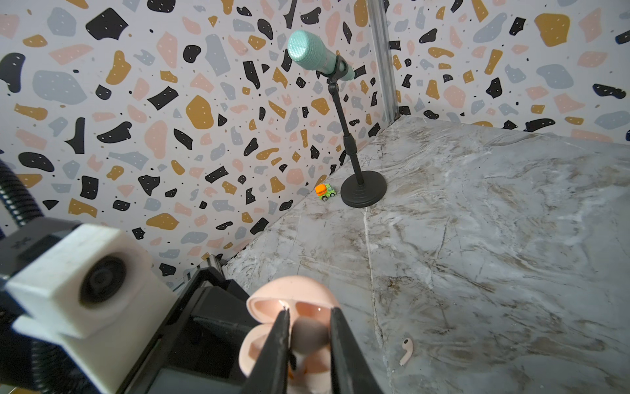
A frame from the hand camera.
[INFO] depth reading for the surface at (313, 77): 24 inches.
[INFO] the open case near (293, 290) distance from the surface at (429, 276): 13 inches.
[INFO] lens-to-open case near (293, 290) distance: 4 inches.
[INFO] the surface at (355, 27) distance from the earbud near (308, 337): 29 inches.
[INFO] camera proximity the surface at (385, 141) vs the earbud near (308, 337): The earbud near (308, 337).
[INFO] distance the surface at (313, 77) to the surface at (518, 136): 20 inches.
